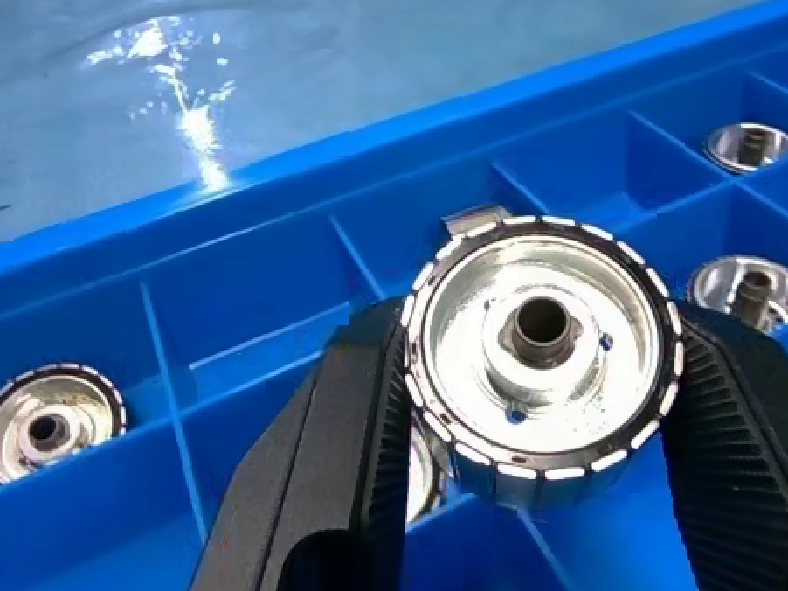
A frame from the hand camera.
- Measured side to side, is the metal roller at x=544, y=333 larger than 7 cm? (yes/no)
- No
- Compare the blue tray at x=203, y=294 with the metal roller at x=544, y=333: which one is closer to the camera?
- The metal roller
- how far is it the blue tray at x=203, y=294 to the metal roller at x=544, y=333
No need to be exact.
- 13 cm
